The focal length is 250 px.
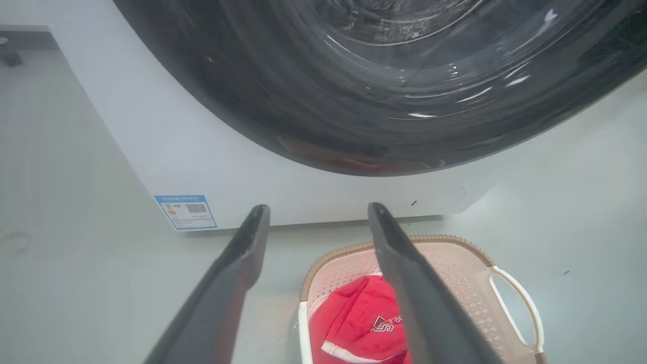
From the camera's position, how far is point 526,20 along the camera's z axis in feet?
0.69

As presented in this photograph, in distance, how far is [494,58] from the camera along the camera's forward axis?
0.746 ft

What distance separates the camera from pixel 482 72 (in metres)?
0.23
